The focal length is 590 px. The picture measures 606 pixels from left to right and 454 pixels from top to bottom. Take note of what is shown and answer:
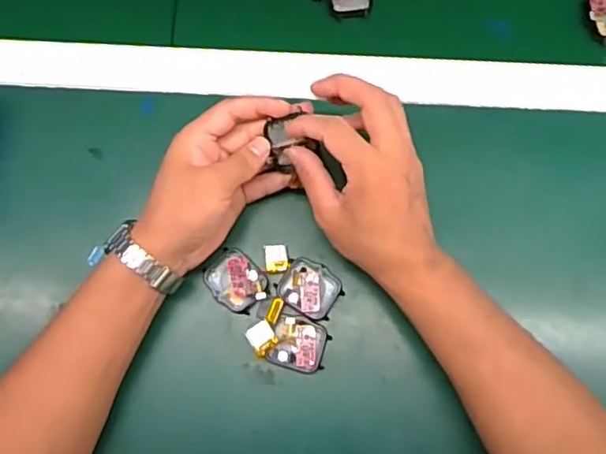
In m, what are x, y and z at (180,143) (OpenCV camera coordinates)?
(-0.086, -0.059, 0.417)

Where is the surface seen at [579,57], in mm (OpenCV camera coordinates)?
(233, -143, 500)

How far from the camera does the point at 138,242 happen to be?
0.405m

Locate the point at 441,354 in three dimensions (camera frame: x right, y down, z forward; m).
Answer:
(0.094, 0.086, 0.400)

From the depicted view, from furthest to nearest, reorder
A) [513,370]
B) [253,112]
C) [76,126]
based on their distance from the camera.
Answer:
[76,126], [253,112], [513,370]

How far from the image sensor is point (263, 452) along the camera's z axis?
0.436m

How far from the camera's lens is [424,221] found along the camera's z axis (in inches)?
15.74

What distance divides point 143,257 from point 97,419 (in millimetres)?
120

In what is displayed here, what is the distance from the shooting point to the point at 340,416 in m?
0.438

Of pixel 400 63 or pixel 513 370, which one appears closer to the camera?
pixel 513 370

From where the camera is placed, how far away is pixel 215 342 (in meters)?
0.446

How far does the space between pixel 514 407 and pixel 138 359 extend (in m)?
0.263

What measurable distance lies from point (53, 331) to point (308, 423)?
192mm

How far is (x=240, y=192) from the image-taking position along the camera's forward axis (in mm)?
451

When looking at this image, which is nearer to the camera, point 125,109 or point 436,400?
point 436,400

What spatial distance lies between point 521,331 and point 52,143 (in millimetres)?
392

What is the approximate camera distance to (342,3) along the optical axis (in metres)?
0.501

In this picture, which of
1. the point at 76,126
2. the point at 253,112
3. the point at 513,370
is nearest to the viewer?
the point at 513,370

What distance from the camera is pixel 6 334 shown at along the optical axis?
0.459 meters

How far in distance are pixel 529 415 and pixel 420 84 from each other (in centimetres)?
27.6

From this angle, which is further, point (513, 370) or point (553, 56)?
point (553, 56)

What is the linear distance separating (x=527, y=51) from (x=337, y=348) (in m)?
0.304

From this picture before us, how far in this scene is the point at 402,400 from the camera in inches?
17.04
